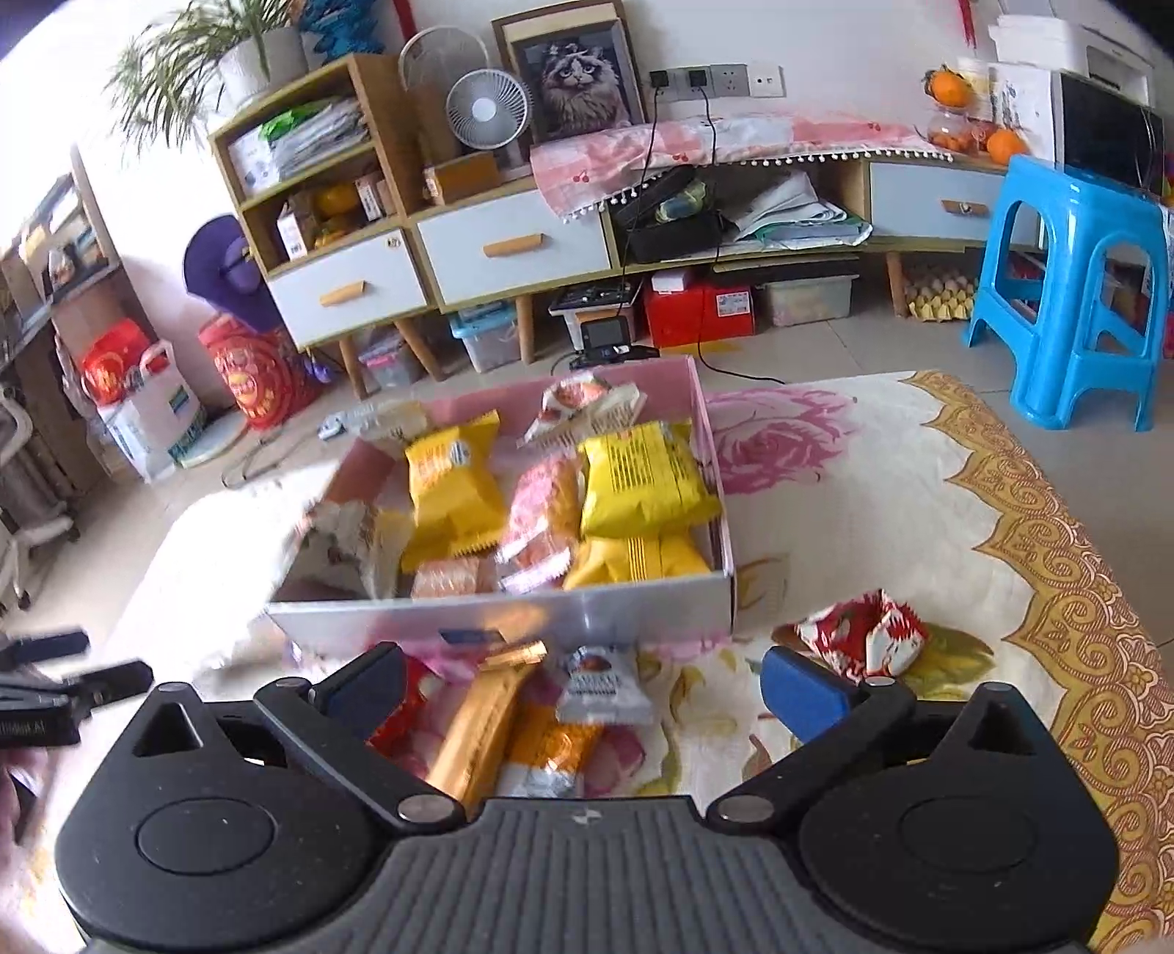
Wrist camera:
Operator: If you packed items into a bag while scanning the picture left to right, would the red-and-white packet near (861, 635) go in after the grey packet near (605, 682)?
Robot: yes
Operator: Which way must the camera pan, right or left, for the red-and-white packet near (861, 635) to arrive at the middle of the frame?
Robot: right
